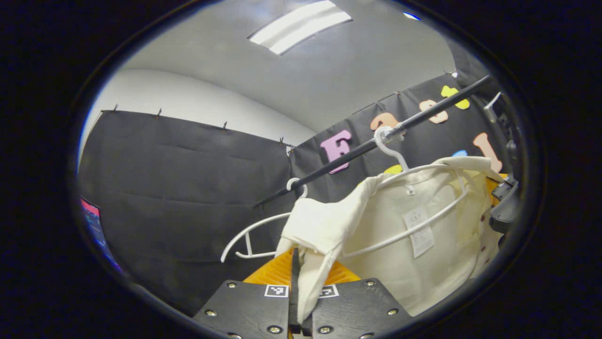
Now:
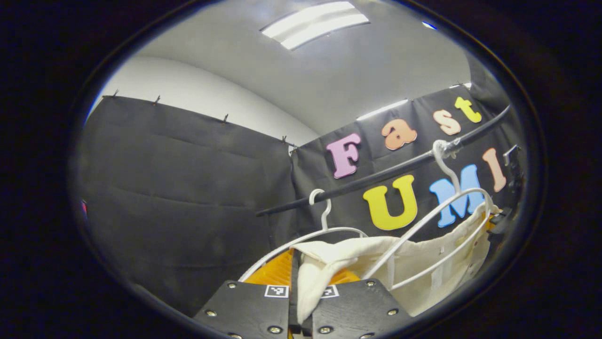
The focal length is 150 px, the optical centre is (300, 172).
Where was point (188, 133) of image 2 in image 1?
[192, 141]
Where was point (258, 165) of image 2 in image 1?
[258, 167]
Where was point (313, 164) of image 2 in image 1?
[309, 162]
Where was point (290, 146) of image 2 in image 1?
[288, 146]
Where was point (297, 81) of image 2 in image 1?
[290, 84]
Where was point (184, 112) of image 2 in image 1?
[185, 122]
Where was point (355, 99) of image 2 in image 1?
[348, 97]
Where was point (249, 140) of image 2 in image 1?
[248, 144]
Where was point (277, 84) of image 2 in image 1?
[271, 89]
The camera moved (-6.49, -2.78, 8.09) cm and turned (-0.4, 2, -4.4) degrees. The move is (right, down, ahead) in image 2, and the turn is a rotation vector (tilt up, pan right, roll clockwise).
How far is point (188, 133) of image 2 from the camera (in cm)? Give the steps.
Same point in image 1: (192, 141)
Lens distortion: too large to triangulate
Estimated depth ≈ 76.7 cm
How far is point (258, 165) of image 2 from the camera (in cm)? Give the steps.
Same point in image 1: (258, 167)
Lens distortion: small
Without the rotation = (258, 167) rotated by (0.4, -2, 4.4) degrees = (253, 162)
Disparity in x = 253 - 258 = -5 px, too small to triangulate
Estimated depth ≈ 110.6 cm
